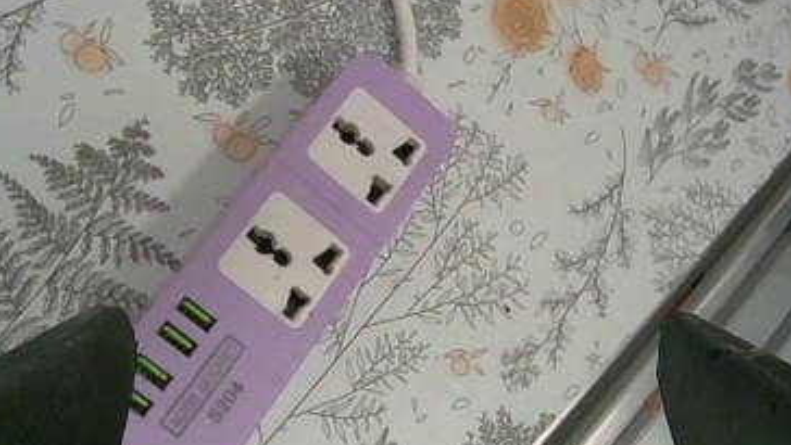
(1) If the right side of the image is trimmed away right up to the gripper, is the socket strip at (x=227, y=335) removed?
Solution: No
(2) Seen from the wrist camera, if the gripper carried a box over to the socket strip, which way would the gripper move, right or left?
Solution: Left
